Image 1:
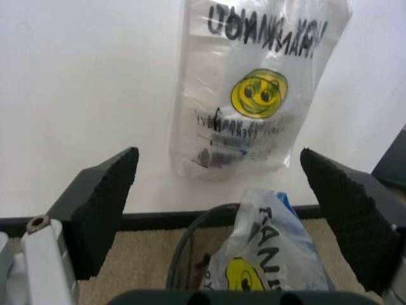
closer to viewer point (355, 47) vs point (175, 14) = point (175, 14)
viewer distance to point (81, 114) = 39 cm
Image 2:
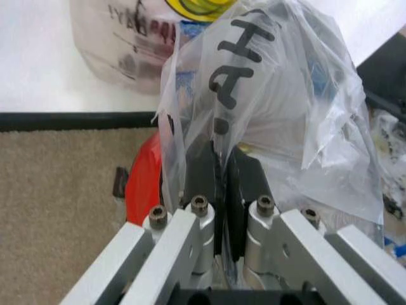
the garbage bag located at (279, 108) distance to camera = 15 cm
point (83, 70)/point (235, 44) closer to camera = point (235, 44)
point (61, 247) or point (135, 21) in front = point (135, 21)
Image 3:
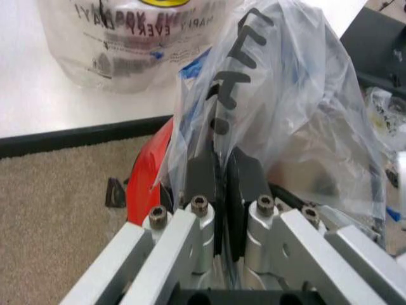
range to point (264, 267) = 9 cm
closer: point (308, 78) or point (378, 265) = point (378, 265)
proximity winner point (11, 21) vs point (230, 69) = point (230, 69)
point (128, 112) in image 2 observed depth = 50 cm
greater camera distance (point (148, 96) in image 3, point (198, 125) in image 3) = point (148, 96) in image 3
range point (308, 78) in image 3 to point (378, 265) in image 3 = 13 cm
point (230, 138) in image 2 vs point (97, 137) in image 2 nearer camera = point (230, 138) in image 2
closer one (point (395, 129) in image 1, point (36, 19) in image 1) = point (36, 19) in image 1
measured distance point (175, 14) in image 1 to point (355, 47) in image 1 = 39 cm
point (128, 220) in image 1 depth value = 56 cm
